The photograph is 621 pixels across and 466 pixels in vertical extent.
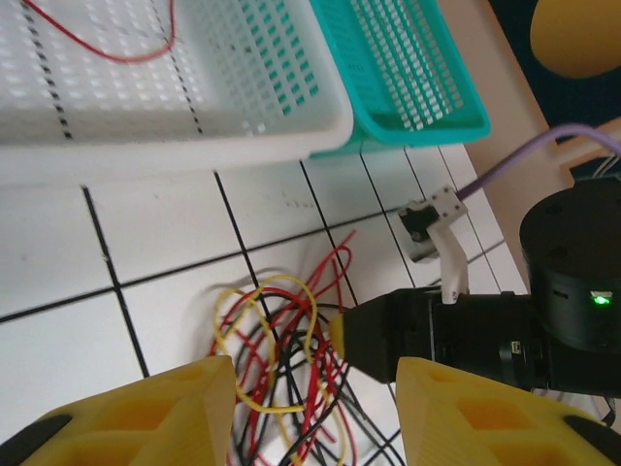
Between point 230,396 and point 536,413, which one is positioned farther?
point 230,396

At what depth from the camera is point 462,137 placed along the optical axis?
0.400 m

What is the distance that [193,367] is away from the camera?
83 mm

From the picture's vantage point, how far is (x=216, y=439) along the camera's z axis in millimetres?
77

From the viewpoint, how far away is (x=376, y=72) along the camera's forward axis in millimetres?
522

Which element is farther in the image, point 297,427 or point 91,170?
point 297,427

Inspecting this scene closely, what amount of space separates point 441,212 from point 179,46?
0.852ft

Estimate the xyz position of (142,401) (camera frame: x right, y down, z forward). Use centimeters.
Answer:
(-3.1, 3.1, 7.1)

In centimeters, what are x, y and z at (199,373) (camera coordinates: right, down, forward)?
(-2.3, 2.9, 8.0)

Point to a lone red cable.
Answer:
[118, 59]

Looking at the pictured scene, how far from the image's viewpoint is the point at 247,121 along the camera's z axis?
1.064 feet

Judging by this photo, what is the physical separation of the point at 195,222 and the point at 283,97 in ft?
0.392

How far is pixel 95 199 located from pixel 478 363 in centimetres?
26.2

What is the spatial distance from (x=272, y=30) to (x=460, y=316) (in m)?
0.253

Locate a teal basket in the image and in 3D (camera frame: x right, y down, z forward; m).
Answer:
(427, 107), at (0.154, -0.165, 0.494)

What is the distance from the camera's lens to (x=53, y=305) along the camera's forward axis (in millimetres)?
218

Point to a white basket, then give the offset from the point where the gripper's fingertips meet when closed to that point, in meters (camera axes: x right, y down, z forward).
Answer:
(222, 107), offset (-0.076, -0.145, 0.239)

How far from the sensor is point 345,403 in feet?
1.064

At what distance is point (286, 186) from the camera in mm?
362

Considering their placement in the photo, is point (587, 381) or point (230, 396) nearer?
point (230, 396)
